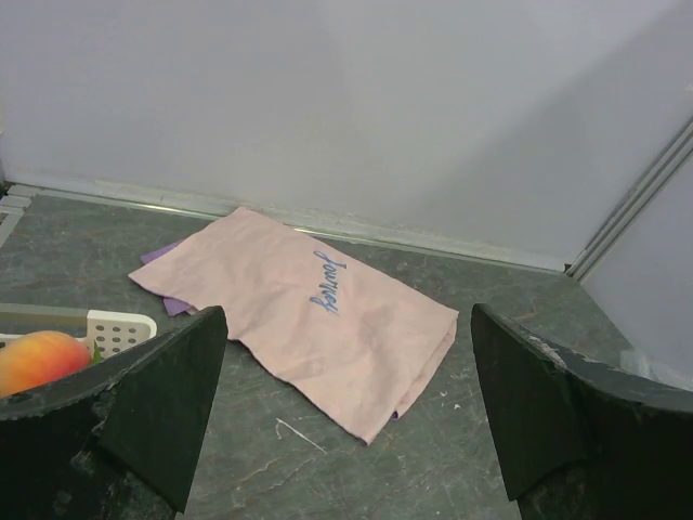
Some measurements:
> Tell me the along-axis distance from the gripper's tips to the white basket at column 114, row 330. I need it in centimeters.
13.6
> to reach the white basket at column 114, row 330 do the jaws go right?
nope
